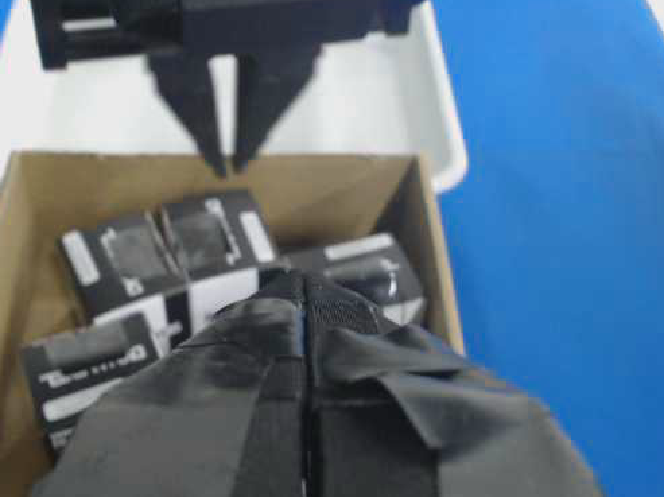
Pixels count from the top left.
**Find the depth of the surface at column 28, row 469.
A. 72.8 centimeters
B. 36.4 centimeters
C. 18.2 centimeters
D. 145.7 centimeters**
B

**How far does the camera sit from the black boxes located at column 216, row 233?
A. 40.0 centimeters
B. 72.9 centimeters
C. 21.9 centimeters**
A

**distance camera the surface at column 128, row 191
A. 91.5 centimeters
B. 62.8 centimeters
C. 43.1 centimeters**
C

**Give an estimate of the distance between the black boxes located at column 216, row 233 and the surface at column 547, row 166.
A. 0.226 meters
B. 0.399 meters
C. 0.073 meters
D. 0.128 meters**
A

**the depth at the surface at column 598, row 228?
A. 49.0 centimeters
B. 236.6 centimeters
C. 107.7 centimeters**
A

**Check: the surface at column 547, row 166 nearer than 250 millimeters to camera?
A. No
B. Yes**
A

